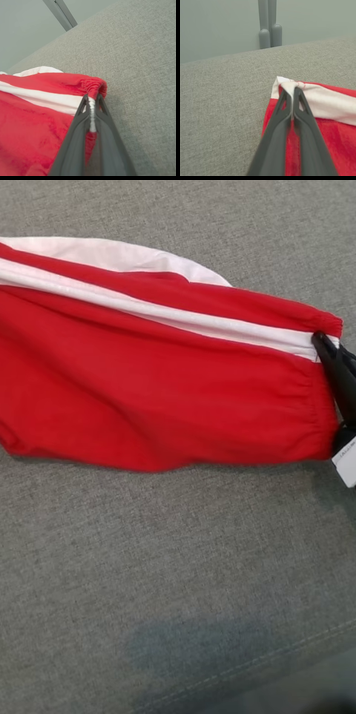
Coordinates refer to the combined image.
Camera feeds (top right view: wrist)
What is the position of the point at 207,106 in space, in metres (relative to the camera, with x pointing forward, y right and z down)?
(0.150, -0.058, 0.018)

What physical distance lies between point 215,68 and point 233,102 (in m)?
0.07

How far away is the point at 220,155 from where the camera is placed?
0.385ft

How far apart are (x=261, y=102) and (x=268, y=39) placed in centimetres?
41.4

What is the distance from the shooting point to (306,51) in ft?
0.73

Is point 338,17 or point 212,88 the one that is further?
point 338,17

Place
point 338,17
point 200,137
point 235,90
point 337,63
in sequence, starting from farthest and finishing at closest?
point 338,17 → point 337,63 → point 235,90 → point 200,137

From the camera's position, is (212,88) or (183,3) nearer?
(212,88)

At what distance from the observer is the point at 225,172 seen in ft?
0.36

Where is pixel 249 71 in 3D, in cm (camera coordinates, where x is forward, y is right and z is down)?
(18.6, -2.3, -2.0)

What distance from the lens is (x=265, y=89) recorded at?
0.16 meters

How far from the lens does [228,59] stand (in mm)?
213

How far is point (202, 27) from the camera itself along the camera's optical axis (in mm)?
433

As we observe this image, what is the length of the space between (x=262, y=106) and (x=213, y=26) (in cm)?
38.4

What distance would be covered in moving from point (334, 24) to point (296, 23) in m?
0.19

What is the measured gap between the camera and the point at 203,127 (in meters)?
0.13

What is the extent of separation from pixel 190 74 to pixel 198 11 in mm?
294

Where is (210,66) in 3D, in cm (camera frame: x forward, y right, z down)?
(20.1, -7.4, -2.9)

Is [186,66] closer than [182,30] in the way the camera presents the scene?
Yes

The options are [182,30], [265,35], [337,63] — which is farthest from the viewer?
[265,35]

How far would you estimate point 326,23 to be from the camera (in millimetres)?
582

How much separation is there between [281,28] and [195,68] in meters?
0.41

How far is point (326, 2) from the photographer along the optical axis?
0.51 m
